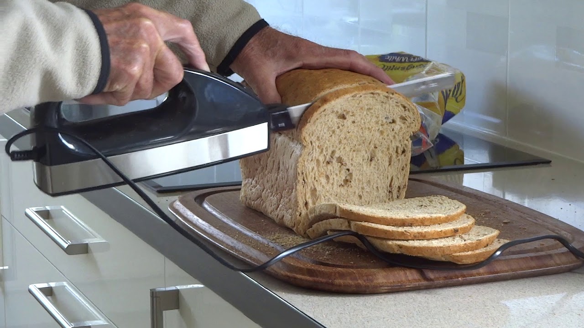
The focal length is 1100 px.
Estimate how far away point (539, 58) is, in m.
1.257
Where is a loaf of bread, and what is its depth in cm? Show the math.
Position in the image: (333, 147)
Edges: (247, 205), (406, 99)
Size in pixels = √((406 - 247)² + (205 - 99)²) = 191 px
Real size ≈ 18.0 cm
Depth = focal length · real size / size in pixels = 1100 · 18.0 / 191 = 103.7 cm
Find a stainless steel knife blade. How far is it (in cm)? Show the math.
Position in the image: (400, 88)
Edges: (289, 112), (455, 79)
Size in pixels = √((455 - 289)² + (112 - 79)²) = 169 px
Real size ≈ 19.5 cm
Depth = focal length · real size / size in pixels = 1100 · 19.5 / 169 = 126.9 cm
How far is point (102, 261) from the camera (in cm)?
120.0
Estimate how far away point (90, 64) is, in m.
0.830
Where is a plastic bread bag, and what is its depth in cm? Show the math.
Position in the image: (425, 102)
Edges: (400, 52), (443, 123)
Size in pixels = √((443 - 400)² + (123 - 52)²) = 83 px
Real size ≈ 10.1 cm
Depth = focal length · real size / size in pixels = 1100 · 10.1 / 83 = 133.9 cm
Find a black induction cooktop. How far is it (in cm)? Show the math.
Position in the image: (422, 163)
Edges: (145, 184), (550, 160)
Size in pixels = √((550 - 145)² + (184 - 160)²) = 406 px
Real size ≈ 46.2 cm
Depth = focal length · real size / size in pixels = 1100 · 46.2 / 406 = 125.2 cm
